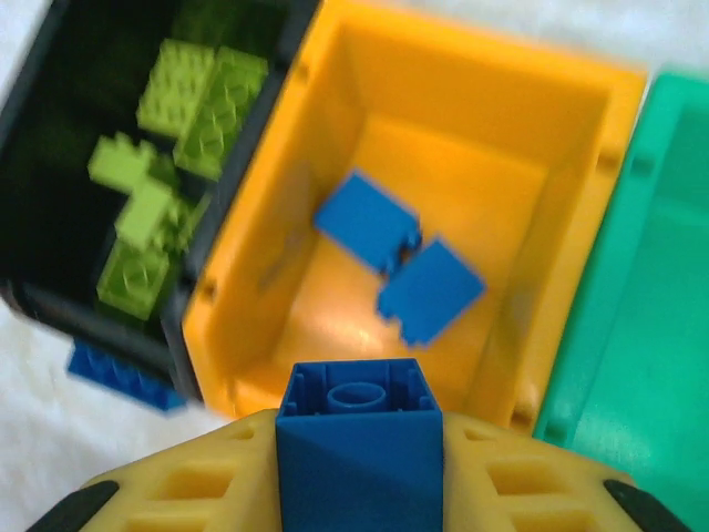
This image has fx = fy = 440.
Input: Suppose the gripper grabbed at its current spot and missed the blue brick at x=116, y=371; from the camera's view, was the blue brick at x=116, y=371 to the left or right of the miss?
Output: left
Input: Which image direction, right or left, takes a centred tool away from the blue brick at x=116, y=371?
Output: right
